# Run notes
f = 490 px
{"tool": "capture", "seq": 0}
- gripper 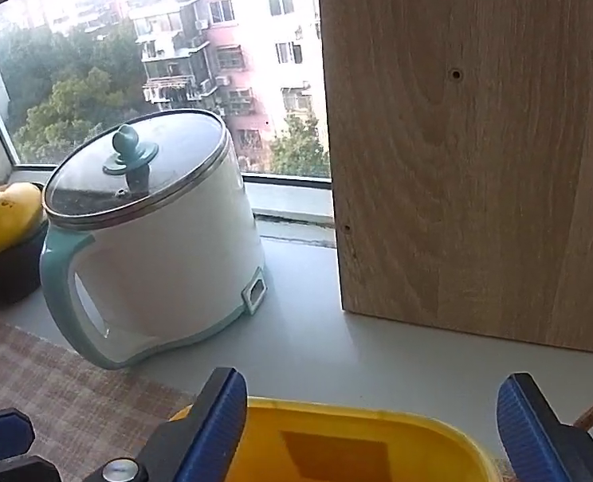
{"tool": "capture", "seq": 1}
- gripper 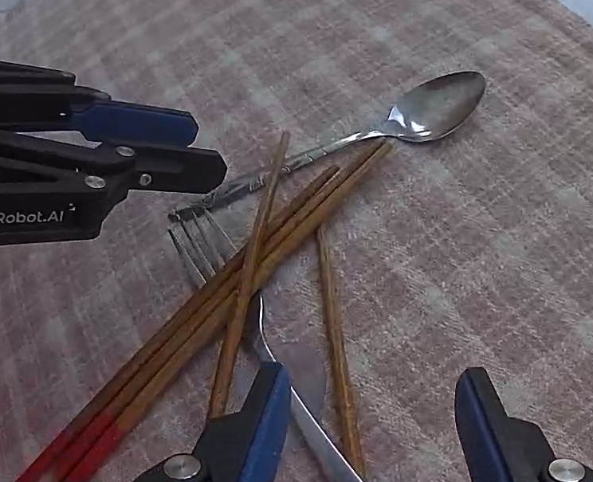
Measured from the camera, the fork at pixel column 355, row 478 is 16.0 centimetres away.
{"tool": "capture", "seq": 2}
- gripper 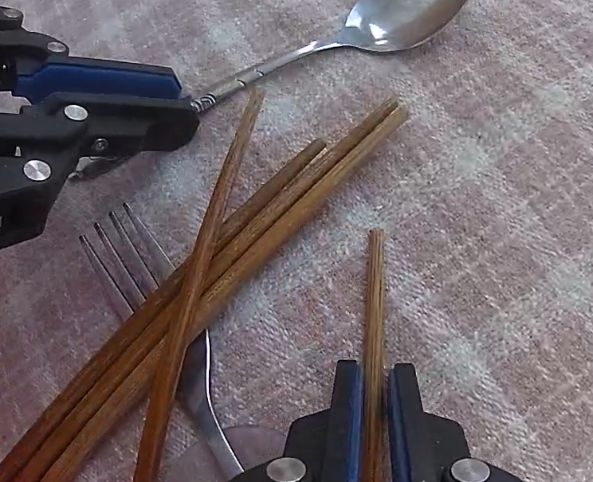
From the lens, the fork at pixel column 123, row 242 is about 15.8 centimetres away.
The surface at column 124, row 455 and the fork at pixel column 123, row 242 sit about 6.9 centimetres from each other.
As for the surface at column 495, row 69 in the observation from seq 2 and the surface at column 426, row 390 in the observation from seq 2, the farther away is the surface at column 495, row 69 in the observation from seq 2.
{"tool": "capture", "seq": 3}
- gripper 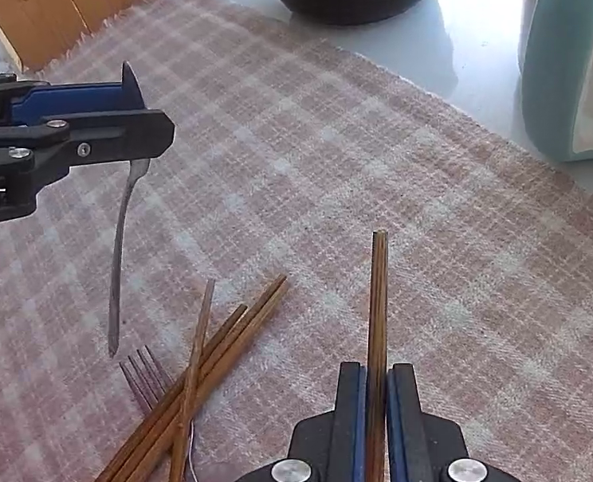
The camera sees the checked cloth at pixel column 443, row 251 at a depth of 24.7 centimetres.
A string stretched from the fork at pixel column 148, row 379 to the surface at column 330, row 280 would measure 11.3 centimetres.
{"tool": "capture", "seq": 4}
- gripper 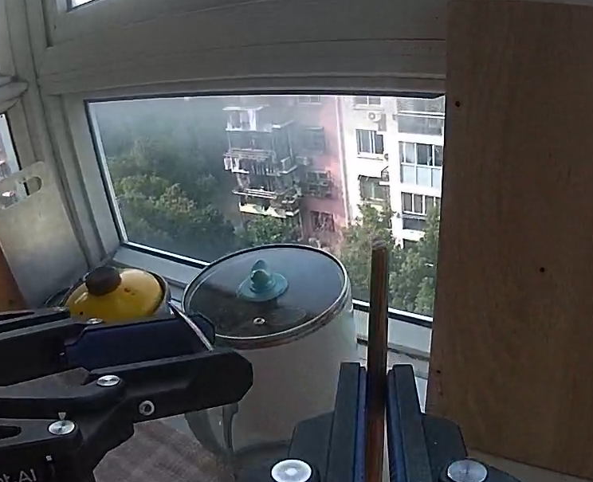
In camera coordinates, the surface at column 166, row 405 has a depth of 14.0 centimetres.
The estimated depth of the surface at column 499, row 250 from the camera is 36.2 centimetres.
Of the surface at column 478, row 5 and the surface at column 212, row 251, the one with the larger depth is the surface at column 212, row 251.
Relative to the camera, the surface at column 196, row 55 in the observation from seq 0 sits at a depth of 49.4 centimetres.
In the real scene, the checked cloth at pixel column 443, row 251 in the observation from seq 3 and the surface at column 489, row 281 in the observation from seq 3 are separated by 2.9 centimetres, point to point.
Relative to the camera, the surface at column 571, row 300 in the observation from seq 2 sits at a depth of 11.9 centimetres.
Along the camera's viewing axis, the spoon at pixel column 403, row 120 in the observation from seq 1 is 22.8 centimetres out.
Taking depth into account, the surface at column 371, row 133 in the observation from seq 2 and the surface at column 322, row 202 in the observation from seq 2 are 2.5 centimetres apart.
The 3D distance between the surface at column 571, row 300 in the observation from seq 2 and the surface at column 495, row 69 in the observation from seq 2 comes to 8.1 centimetres.
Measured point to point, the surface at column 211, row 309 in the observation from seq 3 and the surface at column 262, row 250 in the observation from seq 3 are 4.5 centimetres apart.
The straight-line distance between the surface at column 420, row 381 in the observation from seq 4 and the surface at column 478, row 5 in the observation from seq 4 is 40.8 centimetres.
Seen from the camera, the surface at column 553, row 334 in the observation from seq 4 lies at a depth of 35.3 centimetres.
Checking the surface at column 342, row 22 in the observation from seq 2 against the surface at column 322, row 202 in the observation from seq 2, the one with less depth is the surface at column 322, row 202 in the observation from seq 2.
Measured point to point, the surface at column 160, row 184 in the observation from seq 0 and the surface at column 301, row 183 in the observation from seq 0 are 22.3 centimetres apart.
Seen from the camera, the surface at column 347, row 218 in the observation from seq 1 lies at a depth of 21.3 centimetres.
